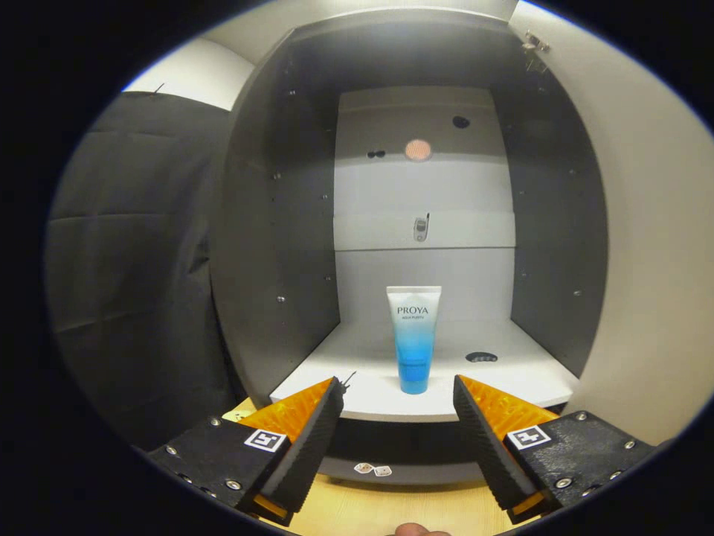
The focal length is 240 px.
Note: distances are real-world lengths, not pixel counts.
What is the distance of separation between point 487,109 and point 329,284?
0.547 meters

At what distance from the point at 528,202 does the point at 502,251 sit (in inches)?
4.66

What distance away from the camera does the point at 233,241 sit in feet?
0.663

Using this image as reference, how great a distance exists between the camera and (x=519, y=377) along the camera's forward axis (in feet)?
0.691

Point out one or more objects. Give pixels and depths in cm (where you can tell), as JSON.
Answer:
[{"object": "wooden tabletop", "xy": [380, 510]}, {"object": "small latch", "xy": [421, 227], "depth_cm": 42.2}, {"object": "white shelf", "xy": [515, 372], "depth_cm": 22.4}, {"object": "cabinet door", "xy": [662, 246]}, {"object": "open cabinet", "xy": [276, 246], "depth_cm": 27.3}]

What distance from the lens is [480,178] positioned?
0.389 meters

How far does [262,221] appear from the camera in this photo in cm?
24.4

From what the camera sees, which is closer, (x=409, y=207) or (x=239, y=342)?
(x=239, y=342)

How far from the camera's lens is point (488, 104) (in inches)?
14.45

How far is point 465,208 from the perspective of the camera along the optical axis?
0.399 m

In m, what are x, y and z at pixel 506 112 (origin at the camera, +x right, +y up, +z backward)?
(0.262, 0.353, -0.305)

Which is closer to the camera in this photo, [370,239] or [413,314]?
[413,314]

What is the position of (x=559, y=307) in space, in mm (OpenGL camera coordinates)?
(248, -54, -222)

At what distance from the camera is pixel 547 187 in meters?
0.236

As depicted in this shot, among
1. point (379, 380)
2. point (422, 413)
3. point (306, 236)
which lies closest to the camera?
point (422, 413)

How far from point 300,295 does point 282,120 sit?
0.896 ft

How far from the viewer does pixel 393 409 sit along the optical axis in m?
0.200

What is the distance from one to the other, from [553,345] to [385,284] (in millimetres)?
309
